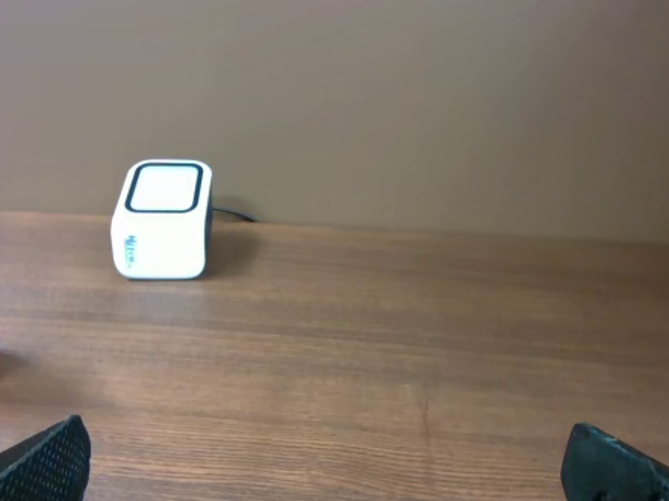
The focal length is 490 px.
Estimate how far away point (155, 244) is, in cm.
47.5
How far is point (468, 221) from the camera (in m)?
0.629
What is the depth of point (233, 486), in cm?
28.7
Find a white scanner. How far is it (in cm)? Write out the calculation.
Pixel: (161, 215)
Opposite edges: (112, 219), (211, 219)
Size in the image = 211 - 112 = 99 px
Actual size: about 9.4 cm
Depth = focal length * actual size / size in the image = 490 * 9.4 / 99 = 46.5 cm
